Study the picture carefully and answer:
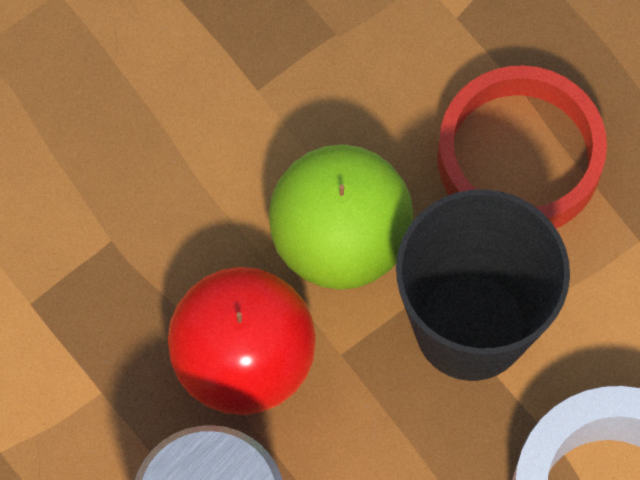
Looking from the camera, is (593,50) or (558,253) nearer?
(558,253)

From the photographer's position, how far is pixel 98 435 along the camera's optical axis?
1.223 metres

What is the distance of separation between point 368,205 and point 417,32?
150 millimetres

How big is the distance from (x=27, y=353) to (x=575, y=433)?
0.297 m

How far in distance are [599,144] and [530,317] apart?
106 mm

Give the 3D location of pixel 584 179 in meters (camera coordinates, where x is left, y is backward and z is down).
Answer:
(-0.143, -1.246, -0.033)

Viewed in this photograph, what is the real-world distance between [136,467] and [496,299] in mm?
214

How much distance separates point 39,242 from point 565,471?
311mm

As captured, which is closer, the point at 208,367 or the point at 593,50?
the point at 208,367

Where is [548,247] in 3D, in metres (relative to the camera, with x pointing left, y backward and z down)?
(-0.117, -1.174, 0.004)

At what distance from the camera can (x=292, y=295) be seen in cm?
119.0

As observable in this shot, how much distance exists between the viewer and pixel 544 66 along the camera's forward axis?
1.295 m

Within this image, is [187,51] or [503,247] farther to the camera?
[187,51]

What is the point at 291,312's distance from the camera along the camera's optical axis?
1.181 m

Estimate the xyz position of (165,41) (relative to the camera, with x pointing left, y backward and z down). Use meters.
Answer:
(0.087, -1.300, -0.112)

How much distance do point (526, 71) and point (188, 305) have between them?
0.236 m

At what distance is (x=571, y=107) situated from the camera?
4.174 ft

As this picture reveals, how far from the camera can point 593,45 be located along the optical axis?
4.262ft

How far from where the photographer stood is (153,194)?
1.269m

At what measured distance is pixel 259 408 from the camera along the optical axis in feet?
3.900

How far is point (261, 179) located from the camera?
4.173 feet
